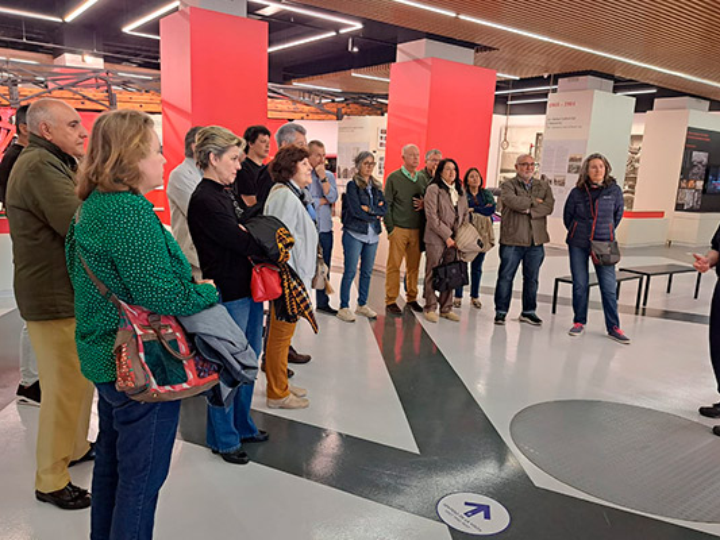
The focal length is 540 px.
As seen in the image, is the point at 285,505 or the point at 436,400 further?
the point at 436,400

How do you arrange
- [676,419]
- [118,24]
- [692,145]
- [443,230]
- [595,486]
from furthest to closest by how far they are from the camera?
[692,145], [118,24], [443,230], [676,419], [595,486]

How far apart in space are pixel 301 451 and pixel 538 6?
17.6 ft

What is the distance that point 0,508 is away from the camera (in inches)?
90.1

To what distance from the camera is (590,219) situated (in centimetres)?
486

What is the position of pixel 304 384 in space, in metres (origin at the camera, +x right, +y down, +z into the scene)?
(-0.38, 0.78, 3.70)

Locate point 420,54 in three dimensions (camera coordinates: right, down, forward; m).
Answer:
(0.85, -3.00, 7.52)

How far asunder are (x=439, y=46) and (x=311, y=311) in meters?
5.97

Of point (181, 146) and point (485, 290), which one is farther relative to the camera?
point (485, 290)

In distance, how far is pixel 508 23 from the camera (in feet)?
21.7

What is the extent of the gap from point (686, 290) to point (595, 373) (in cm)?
427

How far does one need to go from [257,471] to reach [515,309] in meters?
4.09

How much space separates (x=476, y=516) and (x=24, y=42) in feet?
35.7

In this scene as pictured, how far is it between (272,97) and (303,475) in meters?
11.0

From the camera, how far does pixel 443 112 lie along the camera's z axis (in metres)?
7.50

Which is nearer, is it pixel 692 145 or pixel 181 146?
pixel 181 146

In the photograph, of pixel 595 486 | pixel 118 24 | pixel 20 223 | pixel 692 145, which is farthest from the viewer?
pixel 692 145

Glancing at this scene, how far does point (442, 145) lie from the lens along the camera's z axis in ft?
24.8

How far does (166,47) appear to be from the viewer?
5.74 m

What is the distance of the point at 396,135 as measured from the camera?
7796 millimetres

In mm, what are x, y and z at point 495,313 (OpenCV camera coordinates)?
(1435, 466, 5729)

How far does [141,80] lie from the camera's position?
358 inches

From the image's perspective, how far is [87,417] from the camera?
2.57 metres
